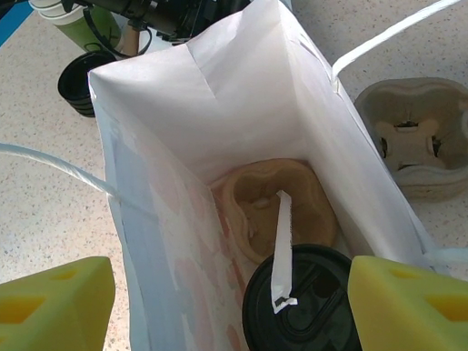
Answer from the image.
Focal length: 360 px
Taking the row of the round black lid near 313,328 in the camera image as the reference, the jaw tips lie above it.
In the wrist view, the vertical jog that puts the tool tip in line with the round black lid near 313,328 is 12.2 centimetres down.
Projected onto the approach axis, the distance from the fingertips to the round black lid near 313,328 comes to 7.3 centimetres.
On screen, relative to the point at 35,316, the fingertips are higher.
